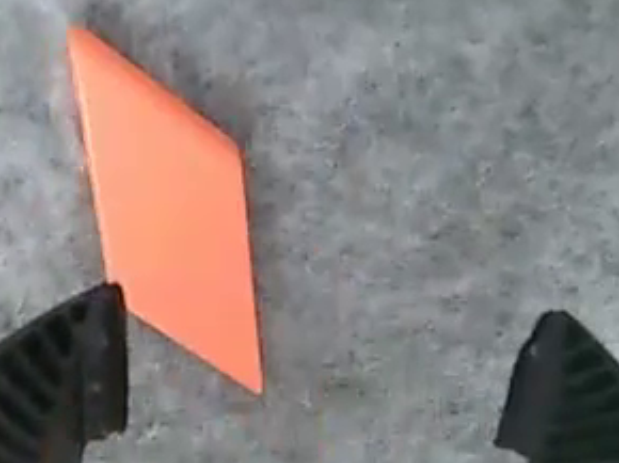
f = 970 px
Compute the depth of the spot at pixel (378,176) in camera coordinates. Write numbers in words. Eighteen centimetres.
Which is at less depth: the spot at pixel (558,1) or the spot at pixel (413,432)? The spot at pixel (558,1).
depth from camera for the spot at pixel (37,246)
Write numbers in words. Eighteen centimetres.
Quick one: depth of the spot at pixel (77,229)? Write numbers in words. Seventeen centimetres.
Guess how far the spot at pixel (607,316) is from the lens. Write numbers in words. Twenty centimetres.
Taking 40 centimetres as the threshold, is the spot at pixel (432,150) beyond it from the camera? No.
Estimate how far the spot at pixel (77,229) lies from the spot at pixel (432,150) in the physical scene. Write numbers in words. Seven centimetres.
